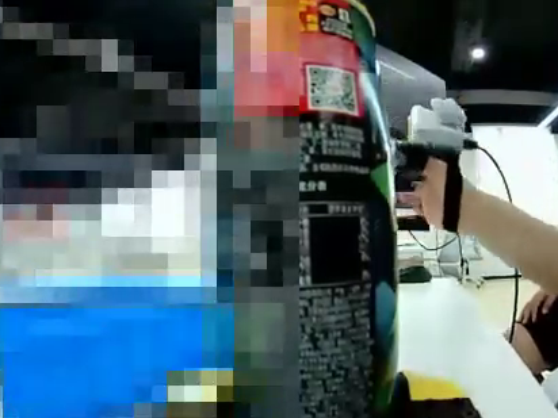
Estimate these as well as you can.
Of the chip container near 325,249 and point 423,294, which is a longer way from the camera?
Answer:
point 423,294
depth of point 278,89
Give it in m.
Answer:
around 0.071 m
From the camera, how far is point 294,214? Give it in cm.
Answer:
around 6.6 cm
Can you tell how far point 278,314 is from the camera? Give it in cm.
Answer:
around 6.4 cm
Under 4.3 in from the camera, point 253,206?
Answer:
yes
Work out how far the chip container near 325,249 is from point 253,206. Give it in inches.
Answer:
around 0.8 in
